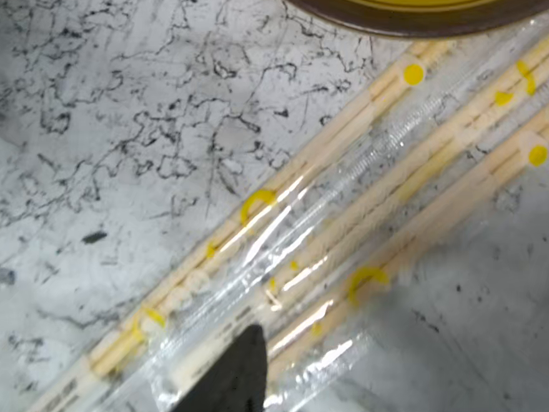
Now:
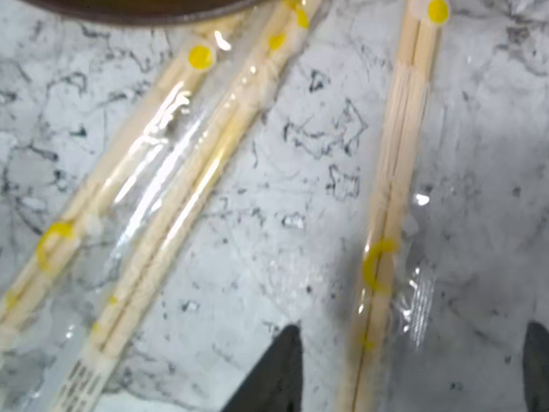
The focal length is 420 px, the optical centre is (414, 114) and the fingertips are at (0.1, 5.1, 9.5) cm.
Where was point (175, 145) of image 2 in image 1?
[374, 142]
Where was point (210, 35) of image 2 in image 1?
[424, 57]
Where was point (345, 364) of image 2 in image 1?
[481, 364]
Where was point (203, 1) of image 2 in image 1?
[415, 22]
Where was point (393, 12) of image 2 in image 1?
out of view
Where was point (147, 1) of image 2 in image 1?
[371, 13]
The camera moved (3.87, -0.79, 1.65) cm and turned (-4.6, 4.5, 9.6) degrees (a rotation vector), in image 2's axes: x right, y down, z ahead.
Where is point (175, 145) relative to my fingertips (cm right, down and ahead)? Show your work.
In image 1: (374, 142)
Lens distortion: small
Without the rotation = (374, 142) rotated by (4.6, -4.5, -9.6) degrees = (343, 118)
Disparity in x = 343 − 175 = 168 px
Pixels from centre = 343 − 414 = -71 px
Depth = (focal length × move right − pixels from centre × move ahead) ÷ disparity = (420 × 3.87 − (-71) × 1.65) ÷ 168 = (1625.4 − (-117.15)) ÷ 168 = 1742.55 ÷ 168 = 10.4 cm
Right of the camera = (x − centre x) × depth ÷ focal length = (175 − 414) × 10.4 ÷ 420 = -5.9 cm
Down from the camera = (y − centre y) × depth ÷ focal length = (145 − 114) × 10.4 ÷ 420 = 0.8 cm
From the fingertips = (right, down, depth) − fingertips = (-5.9, 0.8, 10.4) − (0.1, 5.1, 9.5) = (-6.0, -4.3, 0.9) cm
Between the fingers? no
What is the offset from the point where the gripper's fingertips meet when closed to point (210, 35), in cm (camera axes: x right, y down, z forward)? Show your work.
In image 1: (424, 57)
Lens distortion: small
Without the rotation = (424, 57) rotated by (4.6, -4.5, -9.6) degrees = (378, 24)
Disparity in x = 378 − 210 = 168 px
Pixels from centre = 378 − 414 = -36 px
Depth = (focal length × move right − pixels from centre × move ahead) ÷ disparity = (420 × 3.87 − (-36) × 1.65) ÷ 168 = (1625.4 − (-59.4)) ÷ 168 = 1684.8 ÷ 168 = 10.0 cm
Right of the camera = (x − centre x) × depth ÷ focal length = (210 − 414) × 10.0 ÷ 420 = -4.9 cm
Down from the camera = (y − centre y) × depth ÷ focal length = (35 − 114) × 10.0 ÷ 420 = -1.9 cm
From the fingertips = (right, down, depth) − fingertips = (-4.9, -1.9, 10.0) − (0.1, 5.1, 9.5) = (-5.0, -7.0, 0.5) cm
Between the fingers? no
